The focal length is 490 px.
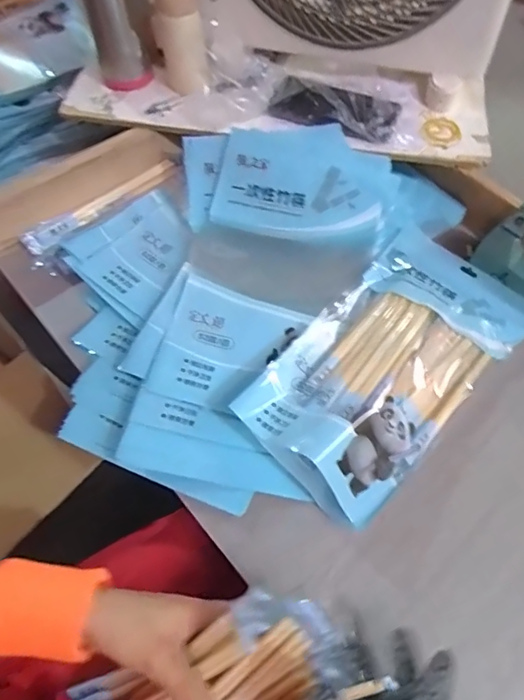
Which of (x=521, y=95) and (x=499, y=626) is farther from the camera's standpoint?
(x=521, y=95)

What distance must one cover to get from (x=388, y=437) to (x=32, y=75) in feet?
2.550

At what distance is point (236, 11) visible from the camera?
25.11 inches

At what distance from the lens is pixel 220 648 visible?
0.346 metres

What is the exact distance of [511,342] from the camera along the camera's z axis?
528mm

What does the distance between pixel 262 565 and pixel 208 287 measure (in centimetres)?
29.2

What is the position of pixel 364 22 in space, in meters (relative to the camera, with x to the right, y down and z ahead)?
(0.135, -0.423, 0.621)

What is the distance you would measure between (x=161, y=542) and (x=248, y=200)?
0.392 metres

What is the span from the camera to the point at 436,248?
0.601 m

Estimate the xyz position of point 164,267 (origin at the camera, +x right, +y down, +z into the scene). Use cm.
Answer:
(-11.1, -9.6, 58.5)

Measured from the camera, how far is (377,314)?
1.719 ft

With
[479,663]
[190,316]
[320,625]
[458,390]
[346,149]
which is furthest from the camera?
[346,149]

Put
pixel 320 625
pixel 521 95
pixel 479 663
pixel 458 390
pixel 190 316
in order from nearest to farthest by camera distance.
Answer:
pixel 320 625
pixel 479 663
pixel 458 390
pixel 190 316
pixel 521 95

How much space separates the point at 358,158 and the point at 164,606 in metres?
0.517

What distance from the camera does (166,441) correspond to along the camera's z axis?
0.473 metres

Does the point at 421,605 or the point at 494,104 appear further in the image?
the point at 494,104

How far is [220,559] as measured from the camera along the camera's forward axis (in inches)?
19.06

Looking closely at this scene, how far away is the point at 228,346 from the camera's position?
20.77 inches

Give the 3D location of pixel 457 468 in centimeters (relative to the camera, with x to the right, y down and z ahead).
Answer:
(19.8, 12.0, 47.4)

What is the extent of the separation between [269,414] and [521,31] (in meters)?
1.958

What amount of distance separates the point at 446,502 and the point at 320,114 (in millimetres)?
480

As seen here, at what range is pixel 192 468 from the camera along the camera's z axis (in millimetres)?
465

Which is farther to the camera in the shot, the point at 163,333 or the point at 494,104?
the point at 494,104
